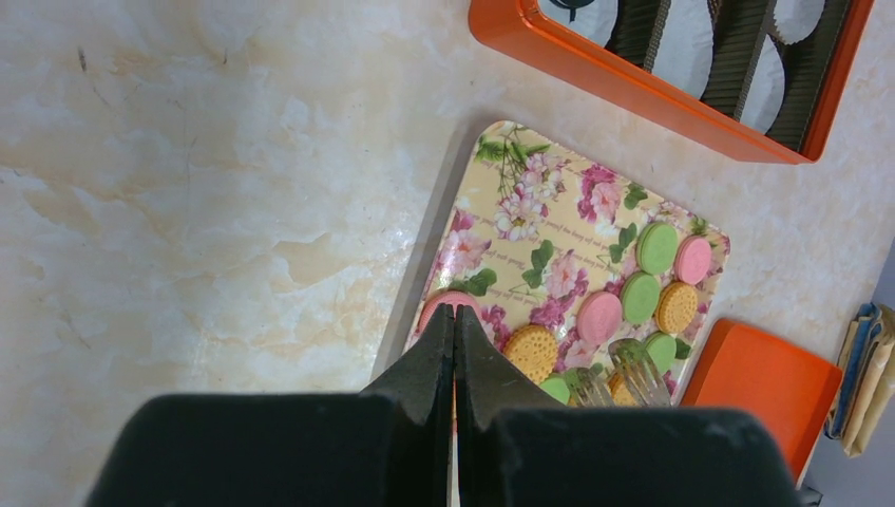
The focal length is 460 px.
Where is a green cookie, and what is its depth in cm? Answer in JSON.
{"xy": [657, 245], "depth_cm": 38.3}
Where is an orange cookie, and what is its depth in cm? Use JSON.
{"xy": [532, 351], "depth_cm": 33.7}
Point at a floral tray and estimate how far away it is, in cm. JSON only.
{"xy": [551, 216], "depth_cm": 33.1}
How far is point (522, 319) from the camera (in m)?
0.339
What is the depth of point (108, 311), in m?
0.220
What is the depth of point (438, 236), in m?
0.296
